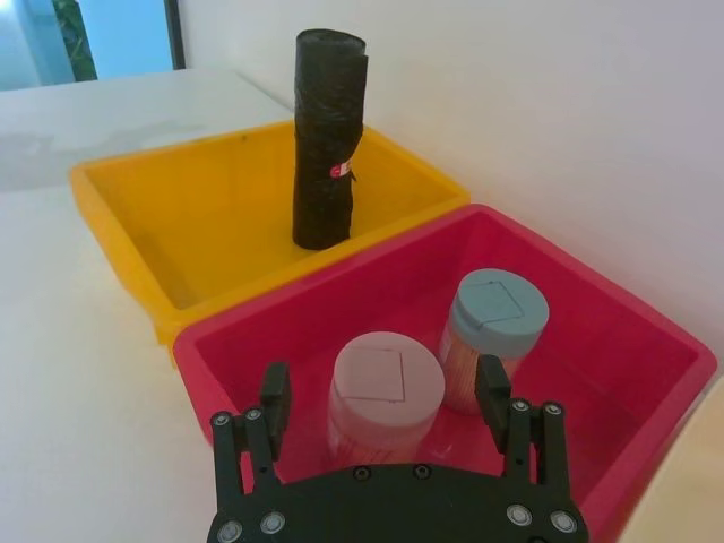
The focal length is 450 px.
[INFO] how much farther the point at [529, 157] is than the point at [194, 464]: 9 cm
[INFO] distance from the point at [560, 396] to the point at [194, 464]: 20 cm
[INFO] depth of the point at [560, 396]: 26 cm
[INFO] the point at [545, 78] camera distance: 27 cm
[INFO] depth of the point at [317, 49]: 24 cm
